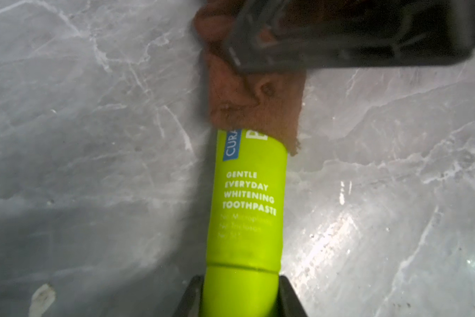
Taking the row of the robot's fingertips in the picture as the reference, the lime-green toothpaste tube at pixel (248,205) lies above it.
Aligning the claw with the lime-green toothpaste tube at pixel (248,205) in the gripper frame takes 0.0 in right and 1.2 in up.
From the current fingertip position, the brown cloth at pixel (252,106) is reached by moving 0.1 in right, 2.2 in up and 1.8 in forward.
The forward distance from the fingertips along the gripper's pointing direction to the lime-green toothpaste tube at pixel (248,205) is 0.4 in.
